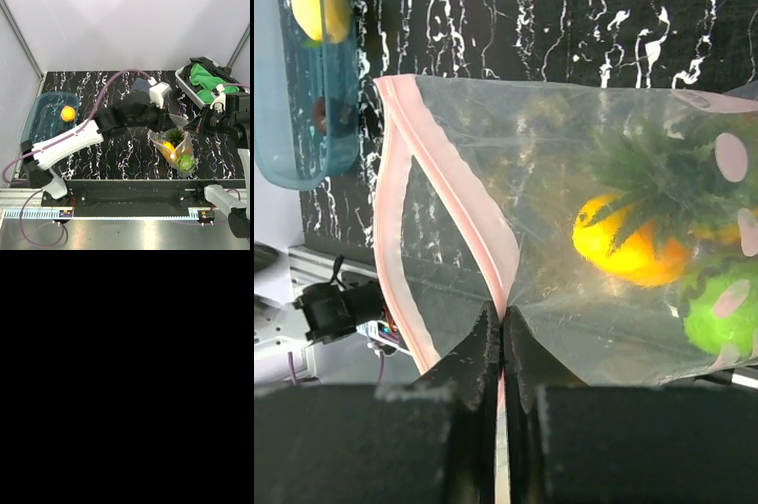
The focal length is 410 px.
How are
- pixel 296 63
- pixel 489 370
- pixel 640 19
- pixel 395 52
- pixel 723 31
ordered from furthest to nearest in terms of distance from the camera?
pixel 296 63 > pixel 395 52 > pixel 640 19 > pixel 723 31 > pixel 489 370

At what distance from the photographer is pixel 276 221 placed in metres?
0.852

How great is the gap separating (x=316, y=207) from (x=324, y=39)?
31.4cm

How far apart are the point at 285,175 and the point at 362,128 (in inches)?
6.91

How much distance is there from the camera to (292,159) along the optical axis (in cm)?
76.7

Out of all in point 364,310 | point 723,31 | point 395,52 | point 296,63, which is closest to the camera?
point 723,31

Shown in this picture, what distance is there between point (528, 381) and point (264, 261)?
141 mm

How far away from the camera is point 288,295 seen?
90.4cm

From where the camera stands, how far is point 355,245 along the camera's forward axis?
2.397 ft

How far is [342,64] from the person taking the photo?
2.066ft

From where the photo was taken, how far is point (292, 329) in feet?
1.835

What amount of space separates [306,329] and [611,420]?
0.619 metres

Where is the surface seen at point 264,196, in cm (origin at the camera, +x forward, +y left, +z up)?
(82.7, 48.7, 11.2)

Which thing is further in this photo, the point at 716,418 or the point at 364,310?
the point at 364,310

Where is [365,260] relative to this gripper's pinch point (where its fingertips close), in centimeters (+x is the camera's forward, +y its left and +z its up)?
(57.3, 24.5, 0.5)

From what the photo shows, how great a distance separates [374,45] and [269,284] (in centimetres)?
55.3

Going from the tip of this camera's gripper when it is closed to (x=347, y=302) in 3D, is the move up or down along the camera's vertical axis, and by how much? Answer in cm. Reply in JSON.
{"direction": "down", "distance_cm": 5.7}

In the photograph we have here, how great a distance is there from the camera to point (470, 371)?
8.5 centimetres

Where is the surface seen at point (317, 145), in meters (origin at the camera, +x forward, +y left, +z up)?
(0.742, 0.341, 0.193)

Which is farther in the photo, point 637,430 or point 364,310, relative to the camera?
point 364,310

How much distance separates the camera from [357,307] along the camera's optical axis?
64.9 cm

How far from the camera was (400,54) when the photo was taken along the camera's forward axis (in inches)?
22.72

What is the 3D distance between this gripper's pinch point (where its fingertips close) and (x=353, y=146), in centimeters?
60.2

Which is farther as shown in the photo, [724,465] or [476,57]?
[476,57]

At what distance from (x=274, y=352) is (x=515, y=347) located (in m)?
0.551

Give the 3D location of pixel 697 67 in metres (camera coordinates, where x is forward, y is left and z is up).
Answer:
(0.364, -0.171, 0.165)

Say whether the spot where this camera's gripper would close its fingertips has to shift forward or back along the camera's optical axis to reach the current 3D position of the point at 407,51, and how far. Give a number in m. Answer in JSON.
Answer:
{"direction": "forward", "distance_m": 0.420}
